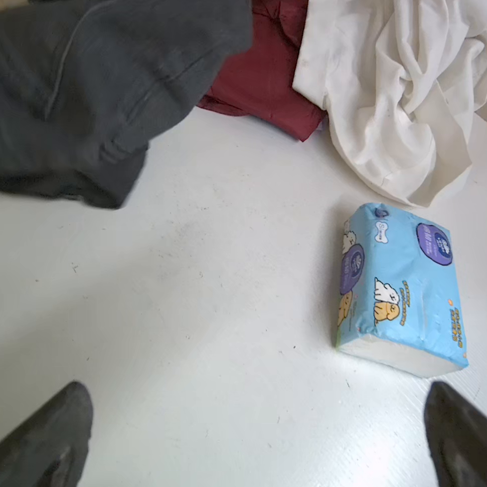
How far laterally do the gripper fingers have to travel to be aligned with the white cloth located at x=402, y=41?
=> 7.2 inches right
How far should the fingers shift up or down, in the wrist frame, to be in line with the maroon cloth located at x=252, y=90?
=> 0.7 inches up
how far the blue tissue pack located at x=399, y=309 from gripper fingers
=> around 8.8 inches
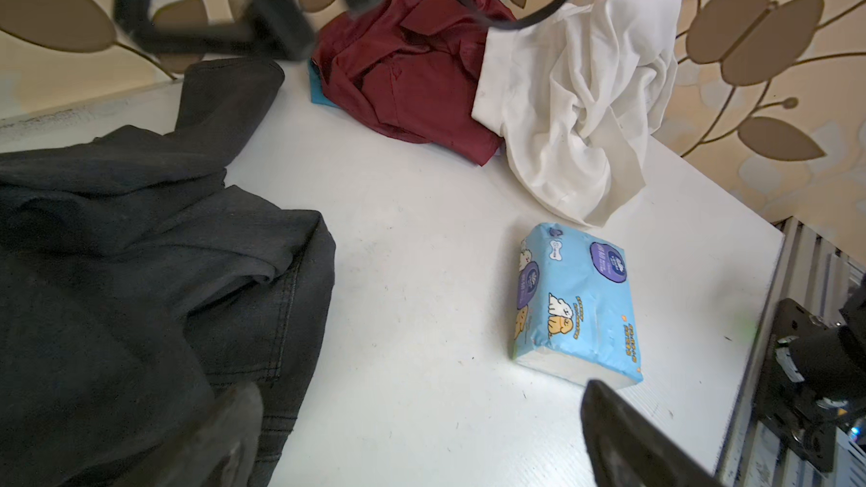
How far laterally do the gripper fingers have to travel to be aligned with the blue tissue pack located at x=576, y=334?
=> 5.4 inches right
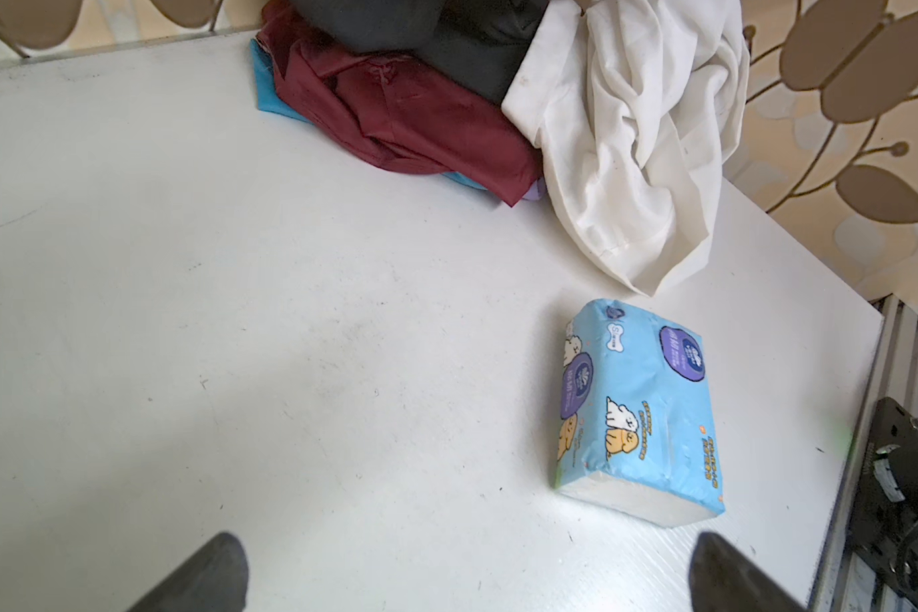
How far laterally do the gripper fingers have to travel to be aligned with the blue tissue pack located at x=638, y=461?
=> 4.3 inches right
